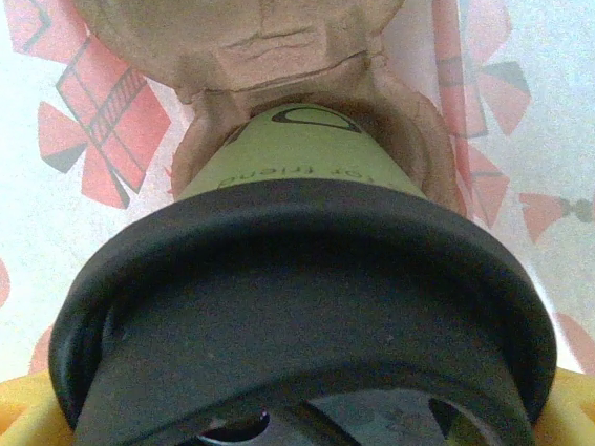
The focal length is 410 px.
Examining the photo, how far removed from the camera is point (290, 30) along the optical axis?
141 mm

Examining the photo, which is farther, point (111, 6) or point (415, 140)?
point (415, 140)

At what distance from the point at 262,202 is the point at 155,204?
0.14m

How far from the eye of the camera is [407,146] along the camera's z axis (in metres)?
0.16

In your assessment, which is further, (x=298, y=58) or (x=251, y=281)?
(x=298, y=58)

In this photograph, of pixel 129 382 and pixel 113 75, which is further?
pixel 113 75

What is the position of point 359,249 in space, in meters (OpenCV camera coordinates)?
(0.009, 0.004, 0.063)

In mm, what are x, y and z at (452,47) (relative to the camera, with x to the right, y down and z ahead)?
(60, -68, 158)

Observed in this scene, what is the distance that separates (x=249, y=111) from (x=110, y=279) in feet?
0.34

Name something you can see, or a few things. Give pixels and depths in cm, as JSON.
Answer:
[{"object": "takeout coffee", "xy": [300, 154], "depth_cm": 8.5}, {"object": "black lid", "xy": [300, 280], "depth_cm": 5.8}, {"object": "brown pulp carrier", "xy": [279, 28], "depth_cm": 14.1}]

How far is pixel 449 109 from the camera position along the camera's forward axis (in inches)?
6.72

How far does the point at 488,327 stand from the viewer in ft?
0.23

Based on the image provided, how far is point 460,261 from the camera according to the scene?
0.06 m

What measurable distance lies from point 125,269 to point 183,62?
10.8 cm

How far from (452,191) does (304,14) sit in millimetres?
92

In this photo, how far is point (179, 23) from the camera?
144mm

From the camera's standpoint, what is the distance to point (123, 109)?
0.17 meters

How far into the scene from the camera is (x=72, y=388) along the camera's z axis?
75mm
